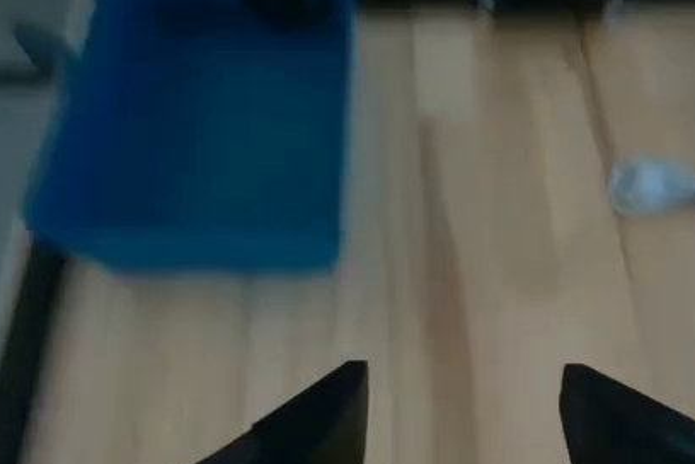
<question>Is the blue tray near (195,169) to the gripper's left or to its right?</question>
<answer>Left</answer>
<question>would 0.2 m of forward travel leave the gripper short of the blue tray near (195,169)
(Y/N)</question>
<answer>Y</answer>
